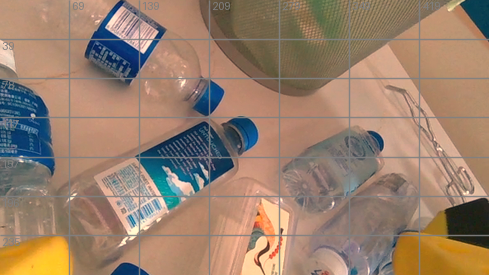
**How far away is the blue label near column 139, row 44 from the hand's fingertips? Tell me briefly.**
approx 7.6 inches

